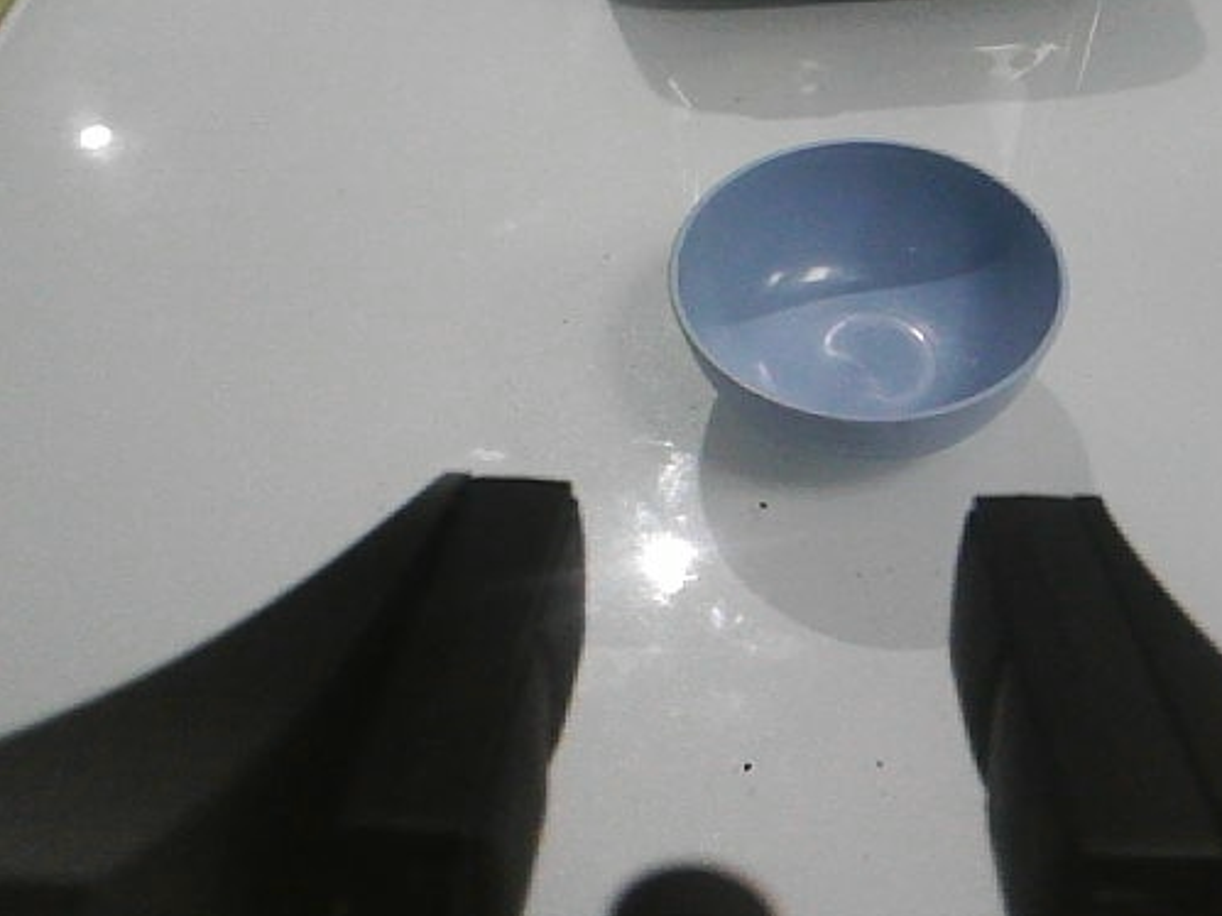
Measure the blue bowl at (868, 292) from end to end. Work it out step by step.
Actual span ≈ 13.3 cm
Edges: (673, 248), (1059, 330)
Apparent span = √((1059 - 673)² + (330 - 248)²) = 395 px
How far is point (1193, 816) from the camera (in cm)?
7.4
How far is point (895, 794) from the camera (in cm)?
34.1
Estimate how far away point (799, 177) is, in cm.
45.4
